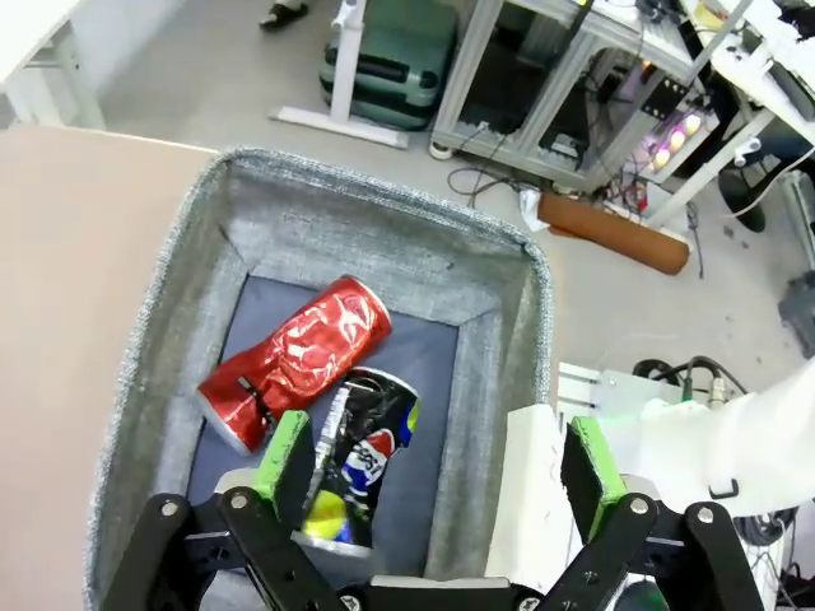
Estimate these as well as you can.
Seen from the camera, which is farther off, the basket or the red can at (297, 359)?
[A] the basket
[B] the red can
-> [B]
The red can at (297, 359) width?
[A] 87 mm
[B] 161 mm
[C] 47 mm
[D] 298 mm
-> [C]
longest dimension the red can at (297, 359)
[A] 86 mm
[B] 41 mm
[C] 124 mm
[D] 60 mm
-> [C]
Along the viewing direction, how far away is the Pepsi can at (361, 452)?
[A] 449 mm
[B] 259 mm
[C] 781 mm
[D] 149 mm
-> [B]
